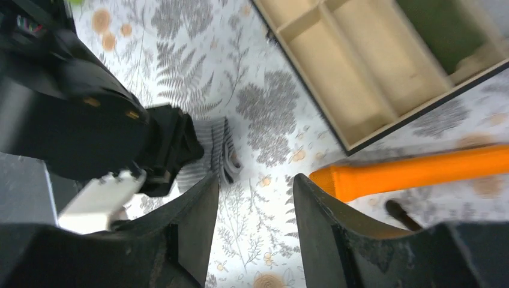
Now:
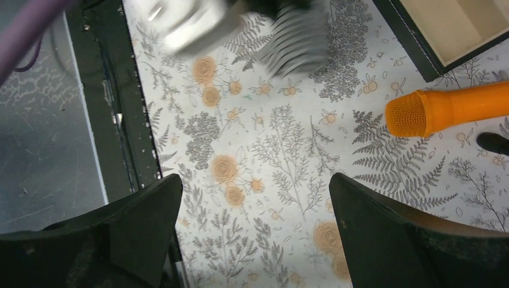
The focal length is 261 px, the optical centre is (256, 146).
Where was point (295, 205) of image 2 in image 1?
[237, 258]
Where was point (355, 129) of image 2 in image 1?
[287, 192]
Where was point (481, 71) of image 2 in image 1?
[386, 147]
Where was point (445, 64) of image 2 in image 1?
[349, 148]
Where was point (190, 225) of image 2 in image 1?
hidden
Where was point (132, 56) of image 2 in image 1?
hidden
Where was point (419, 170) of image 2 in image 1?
hidden
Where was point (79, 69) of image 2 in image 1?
hidden
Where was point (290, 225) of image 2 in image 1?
[233, 276]
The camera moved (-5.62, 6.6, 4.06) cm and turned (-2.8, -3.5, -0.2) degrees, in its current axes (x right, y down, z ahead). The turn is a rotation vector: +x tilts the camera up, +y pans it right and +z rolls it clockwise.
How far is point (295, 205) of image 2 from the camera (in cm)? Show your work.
Same point in image 1: (237, 258)
Lens distortion: small
Corrected for the turn = (237, 258) rotated by (2.8, 3.5, 0.2) degrees = (253, 243)
Disparity in x = 253 − 295 = -42 px
Pixels from centre = 253 − 256 = -3 px
Depth = (focal length × move right − pixels from centre × move ahead) / disparity = (261 × (-5.62) − (-3) × 4.06) / (-42) = (-1466.82 − (-12.18)) / (-42) = -1454.64 / (-42) = 34.6 cm
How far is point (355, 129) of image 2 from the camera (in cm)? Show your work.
Same point in image 1: (287, 192)
Lens distortion: small
Corrected for the turn = (287, 192) rotated by (2.8, 3.5, 0.2) degrees = (303, 179)
Disparity in x = 303 − 355 = -52 px
Pixels from centre = 303 − 256 = 47 px
Depth = (focal length × move right − pixels from centre × move ahead) / disparity = (261 × (-5.62) − 47 × 4.06) / (-52) = (-1466.82 − 190.82) / (-52) = -1657.64 / (-52) = 31.9 cm
